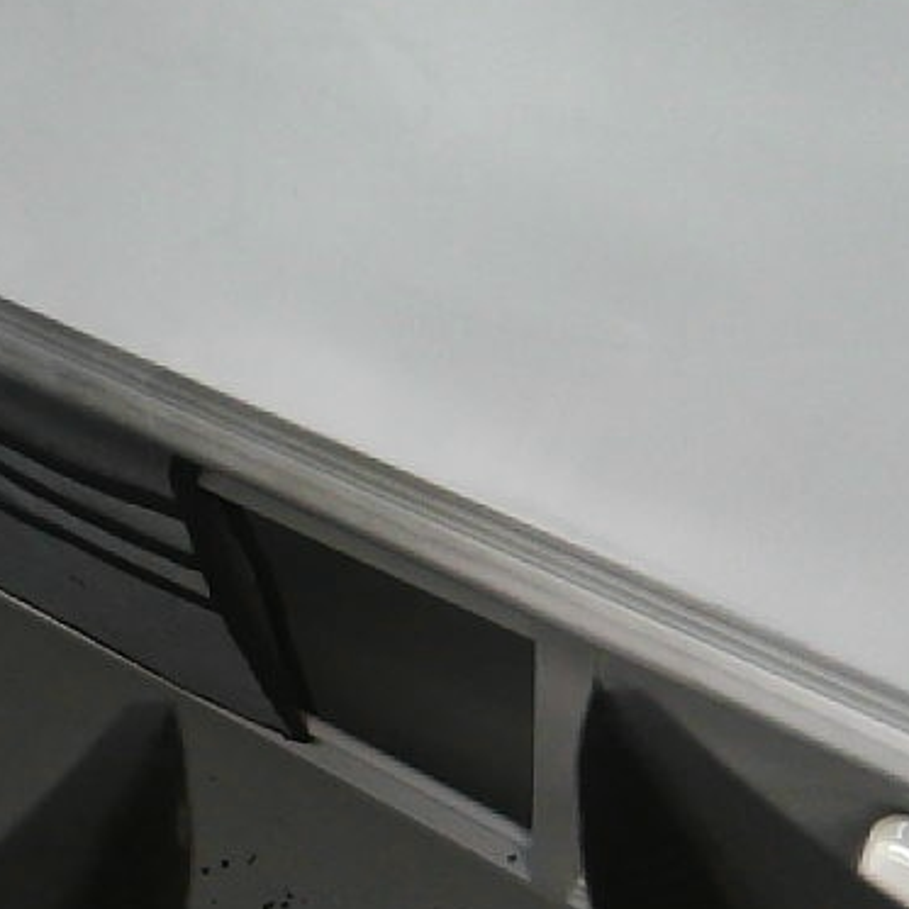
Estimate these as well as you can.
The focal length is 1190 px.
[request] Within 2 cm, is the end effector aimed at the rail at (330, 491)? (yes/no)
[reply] No.
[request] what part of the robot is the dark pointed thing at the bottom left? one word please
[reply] finger
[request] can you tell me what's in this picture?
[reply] a tilted close-up of a plain pale grey surface with a long ridged edge running diagonally, a dark opening with a light frame below it, and two dark gripper fingers at the bottom.
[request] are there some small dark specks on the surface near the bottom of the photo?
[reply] yes, a few dark specks
